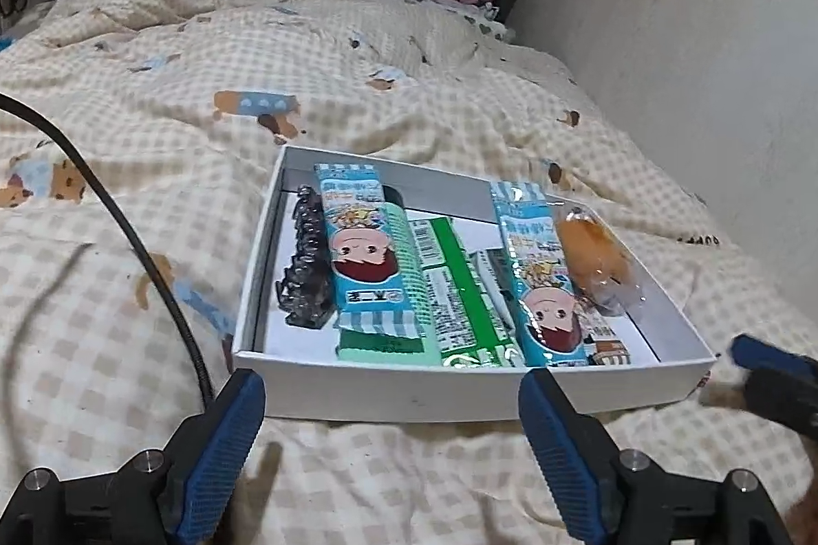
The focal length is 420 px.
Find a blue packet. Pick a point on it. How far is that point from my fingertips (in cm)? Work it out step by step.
Where the fingertips would meet: at (389, 376), depth ≈ 13.1 cm
Blue packet: at (372, 301), depth ≈ 19.1 cm
Ahead = object depth - fingertip depth = 19.1 - 13.1 = 6.0 cm
Right of the fingertips ≈ -0.8 cm
Down from the fingertips ≈ -1.9 cm
Total distance = sqrt(ahead^2 + right^2 + down^2) = sqrt(6.0^2 + (-0.8)^2 + (-1.9)^2) = 6.3 cm
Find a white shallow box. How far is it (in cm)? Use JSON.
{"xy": [307, 381], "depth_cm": 14.6}
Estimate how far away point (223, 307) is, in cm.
17.2
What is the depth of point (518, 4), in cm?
140.6
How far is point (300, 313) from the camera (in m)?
0.201
